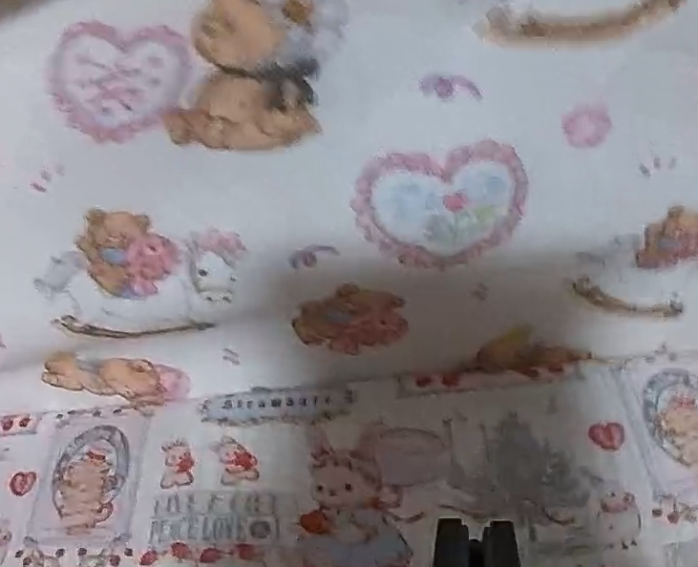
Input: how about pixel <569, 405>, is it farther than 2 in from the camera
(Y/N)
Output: Y
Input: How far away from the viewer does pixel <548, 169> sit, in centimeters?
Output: Seen from the camera, pixel <548, 169> lies at a depth of 11.9 cm.
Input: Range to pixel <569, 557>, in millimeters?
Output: The distance between the lens and pixel <569, 557> is 119 mm.
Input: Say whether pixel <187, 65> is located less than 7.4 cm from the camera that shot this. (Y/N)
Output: N
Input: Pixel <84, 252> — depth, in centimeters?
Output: Pixel <84, 252> appears at a camera distance of 12.8 cm.
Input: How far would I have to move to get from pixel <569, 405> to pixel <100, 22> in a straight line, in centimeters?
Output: A string stretched from pixel <569, 405> to pixel <100, 22> would measure 14.8 cm.
